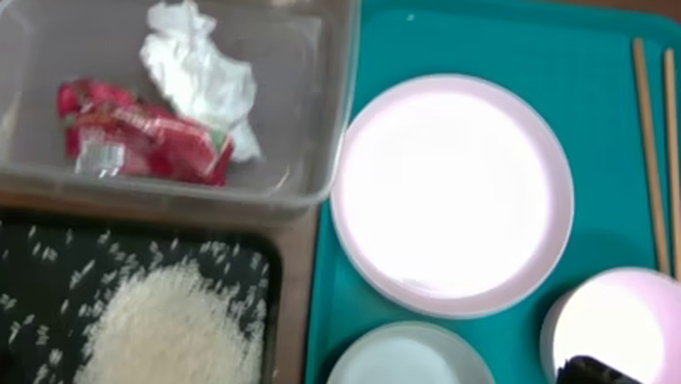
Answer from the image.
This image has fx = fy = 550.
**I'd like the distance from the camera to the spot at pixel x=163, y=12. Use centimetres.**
40.3 centimetres

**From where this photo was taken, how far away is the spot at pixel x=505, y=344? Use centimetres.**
43.4 centimetres

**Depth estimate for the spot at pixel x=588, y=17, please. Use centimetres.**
47.2 centimetres

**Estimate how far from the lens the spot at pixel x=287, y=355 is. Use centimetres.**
41.4 centimetres

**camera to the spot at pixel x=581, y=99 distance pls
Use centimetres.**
47.2 centimetres

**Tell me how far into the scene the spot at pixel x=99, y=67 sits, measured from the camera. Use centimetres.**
43.4 centimetres

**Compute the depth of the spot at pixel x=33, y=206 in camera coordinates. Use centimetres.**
40.8 centimetres

